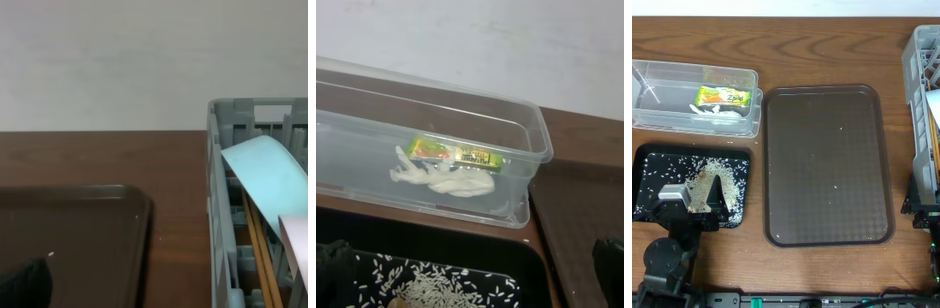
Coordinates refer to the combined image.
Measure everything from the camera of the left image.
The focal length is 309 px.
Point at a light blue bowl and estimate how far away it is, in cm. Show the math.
Position in the image: (276, 171)
Edges: (250, 196), (298, 164)
Span in pixels = √((298 − 250)² + (196 − 164)²) = 58 px
Real span ≈ 4.9 cm
Depth = focal length × real span / span in pixels = 309 × 4.9 / 58 = 26.1 cm
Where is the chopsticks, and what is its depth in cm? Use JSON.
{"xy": [260, 260], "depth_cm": 29.4}
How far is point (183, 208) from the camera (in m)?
0.40
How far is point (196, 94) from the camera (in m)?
0.58
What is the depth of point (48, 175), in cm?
47.2
